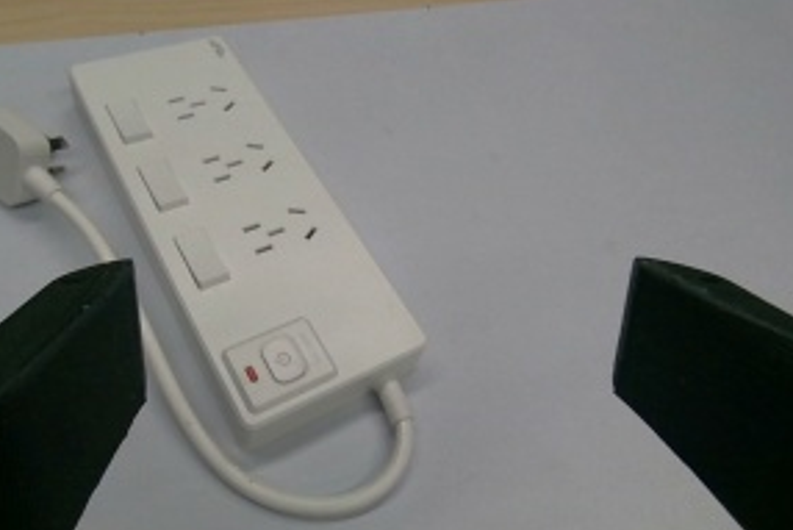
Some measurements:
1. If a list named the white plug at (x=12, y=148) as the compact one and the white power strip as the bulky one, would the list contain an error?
No
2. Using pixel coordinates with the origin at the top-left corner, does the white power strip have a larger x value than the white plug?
Yes
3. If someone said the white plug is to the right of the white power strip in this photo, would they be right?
No
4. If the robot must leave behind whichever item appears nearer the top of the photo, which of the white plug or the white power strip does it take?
The white power strip
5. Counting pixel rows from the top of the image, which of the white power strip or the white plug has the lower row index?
The white plug
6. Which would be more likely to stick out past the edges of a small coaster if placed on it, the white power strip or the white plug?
The white power strip
